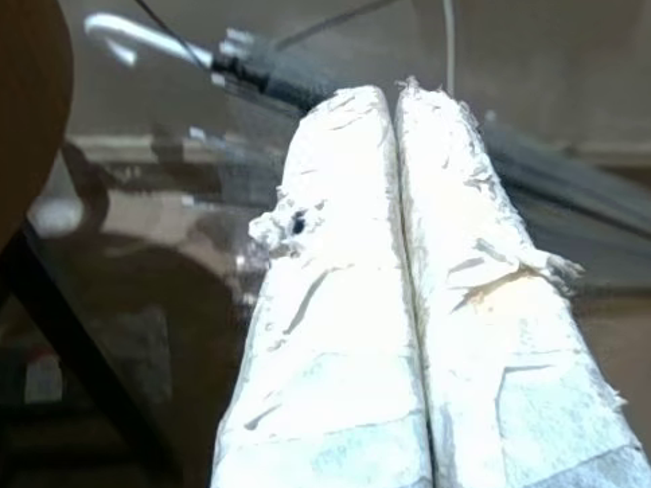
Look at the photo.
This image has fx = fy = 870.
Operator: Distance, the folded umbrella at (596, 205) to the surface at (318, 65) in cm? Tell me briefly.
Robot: Roughly 28.3 centimetres.
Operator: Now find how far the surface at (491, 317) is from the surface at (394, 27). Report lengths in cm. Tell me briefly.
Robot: About 70.1 centimetres.
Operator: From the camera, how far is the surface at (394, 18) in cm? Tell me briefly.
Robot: 74.4 centimetres, roughly.
